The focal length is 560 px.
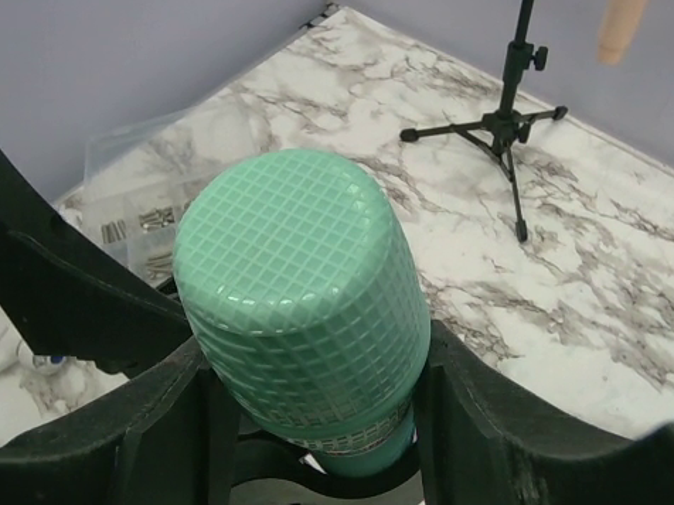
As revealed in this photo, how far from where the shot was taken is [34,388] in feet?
1.776

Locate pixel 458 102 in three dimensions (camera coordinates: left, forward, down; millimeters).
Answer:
(-152, 694, -188)

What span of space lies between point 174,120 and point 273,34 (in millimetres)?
219

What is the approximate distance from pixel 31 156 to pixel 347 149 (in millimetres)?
374

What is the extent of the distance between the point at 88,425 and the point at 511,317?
19.44 inches

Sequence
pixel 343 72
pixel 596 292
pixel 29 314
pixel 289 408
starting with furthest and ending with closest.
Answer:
pixel 343 72
pixel 596 292
pixel 29 314
pixel 289 408

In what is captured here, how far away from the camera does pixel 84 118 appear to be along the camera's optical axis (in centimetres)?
68.5

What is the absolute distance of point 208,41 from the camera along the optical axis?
754 millimetres

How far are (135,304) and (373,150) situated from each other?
513mm

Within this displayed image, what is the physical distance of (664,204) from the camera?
0.579m

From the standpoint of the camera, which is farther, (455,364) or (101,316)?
(101,316)

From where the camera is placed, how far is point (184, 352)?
0.114 meters

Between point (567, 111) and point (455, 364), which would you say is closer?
point (455, 364)

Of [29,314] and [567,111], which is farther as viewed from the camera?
[567,111]

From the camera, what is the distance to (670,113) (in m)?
0.571

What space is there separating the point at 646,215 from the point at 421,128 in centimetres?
27.0

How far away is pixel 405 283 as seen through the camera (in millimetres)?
92

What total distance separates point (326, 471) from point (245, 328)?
8.9 cm

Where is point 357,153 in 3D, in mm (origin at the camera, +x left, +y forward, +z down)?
(-25, 663, -118)

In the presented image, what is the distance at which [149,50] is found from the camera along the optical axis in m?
0.699

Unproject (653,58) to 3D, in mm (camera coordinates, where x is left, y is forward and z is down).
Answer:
(-318, 546, -195)

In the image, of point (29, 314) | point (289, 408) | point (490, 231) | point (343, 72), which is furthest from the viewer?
point (343, 72)

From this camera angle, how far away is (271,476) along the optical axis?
0.152 metres
